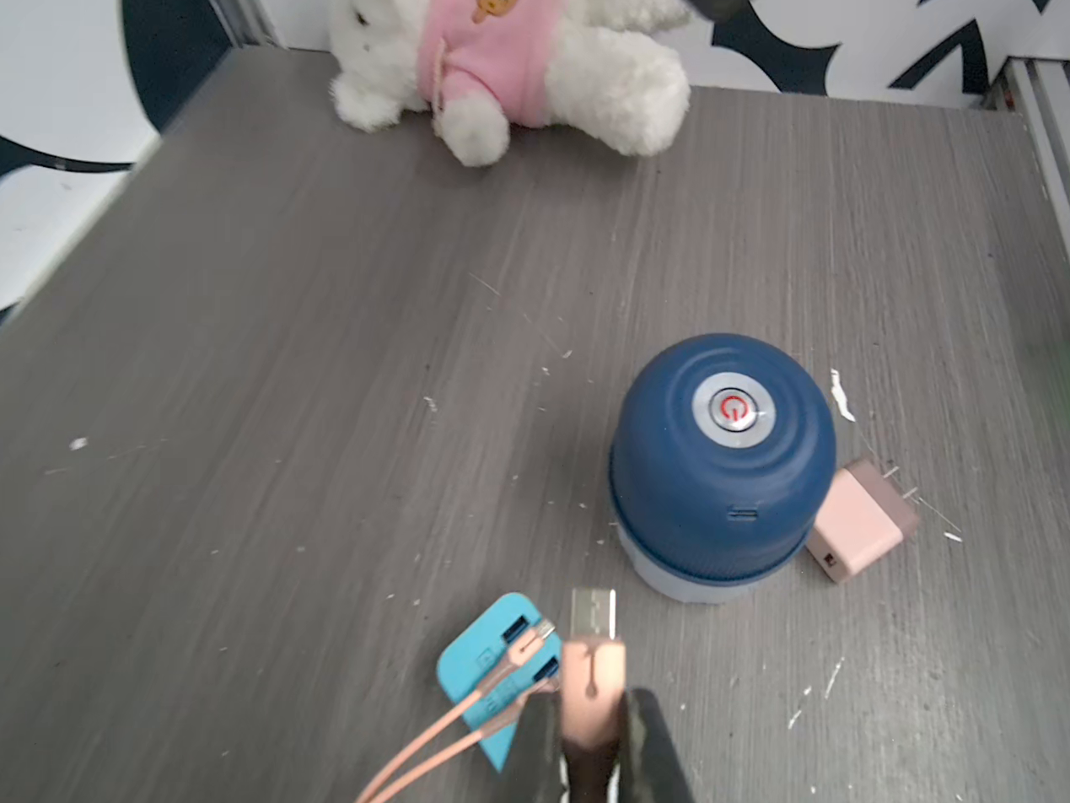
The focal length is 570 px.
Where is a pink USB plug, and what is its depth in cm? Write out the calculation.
Location: (865, 520)
Edges: (810, 551), (894, 488)
Apparent size = sqrt((894 - 810)^2 + (551 - 488)^2) = 105 px
Actual size: about 5.1 cm
Distance = focal length * actual size / apparent size = 570 * 5.1 / 105 = 27.7 cm
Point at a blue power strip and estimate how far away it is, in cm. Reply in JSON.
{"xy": [511, 616], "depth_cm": 25.2}
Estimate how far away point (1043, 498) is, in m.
0.30
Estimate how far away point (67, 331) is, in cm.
38.5
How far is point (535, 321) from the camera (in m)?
0.37
